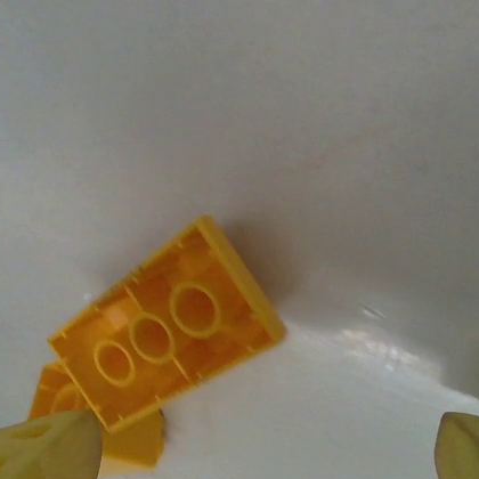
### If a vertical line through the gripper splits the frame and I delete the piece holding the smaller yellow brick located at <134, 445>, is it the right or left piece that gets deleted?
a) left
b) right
a

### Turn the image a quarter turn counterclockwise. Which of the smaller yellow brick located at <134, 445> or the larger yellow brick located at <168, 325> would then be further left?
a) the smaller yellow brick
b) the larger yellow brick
b

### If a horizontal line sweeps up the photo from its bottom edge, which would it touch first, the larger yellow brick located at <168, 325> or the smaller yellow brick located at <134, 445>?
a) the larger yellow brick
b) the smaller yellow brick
b

